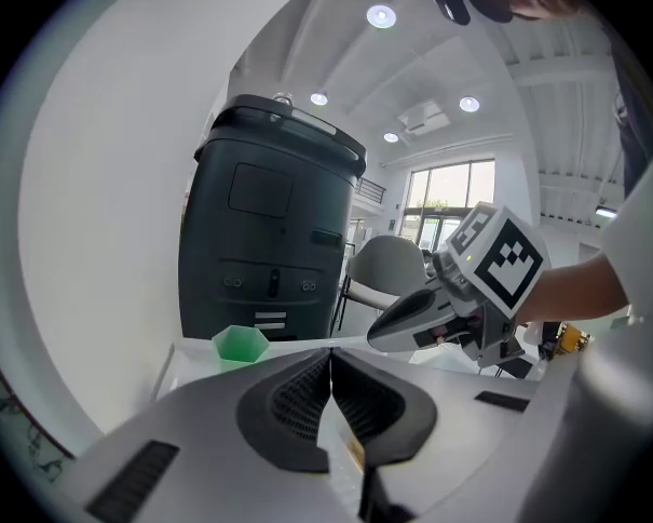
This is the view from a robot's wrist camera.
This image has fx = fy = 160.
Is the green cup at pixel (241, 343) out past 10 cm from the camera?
Yes

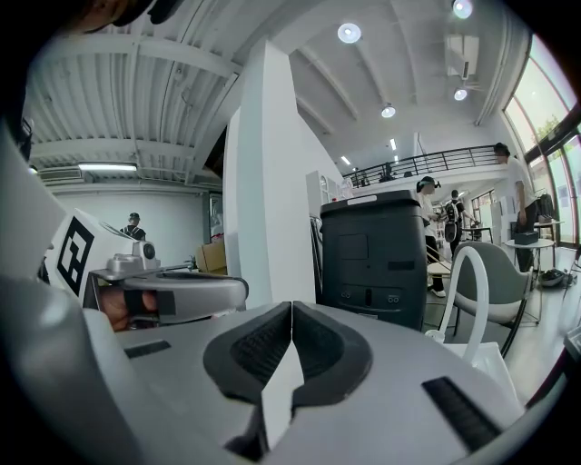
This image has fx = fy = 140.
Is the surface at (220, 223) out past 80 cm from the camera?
Yes

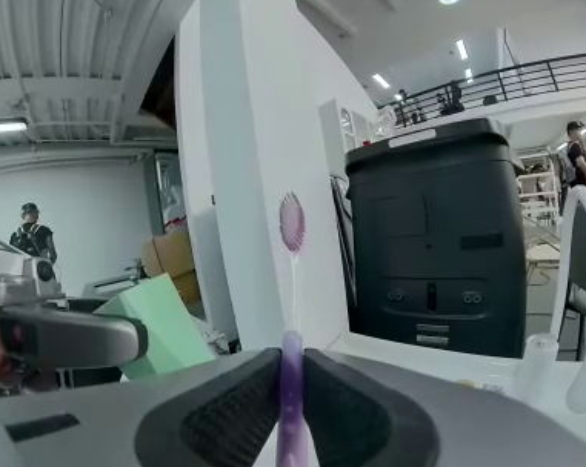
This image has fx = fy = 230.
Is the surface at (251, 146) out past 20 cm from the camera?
Yes

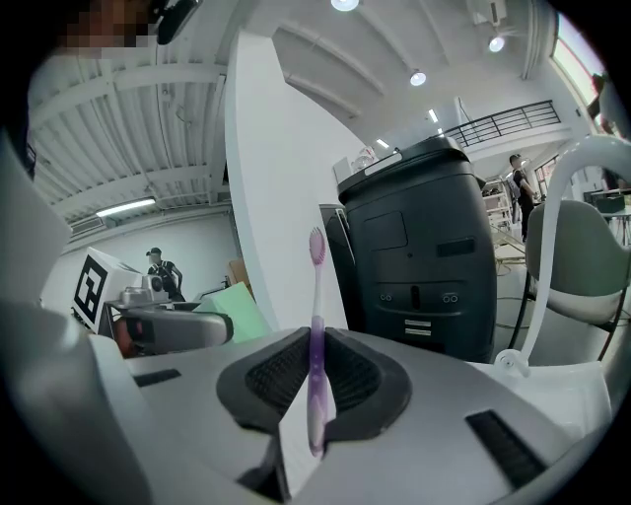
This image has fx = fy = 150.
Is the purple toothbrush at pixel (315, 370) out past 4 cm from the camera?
Yes

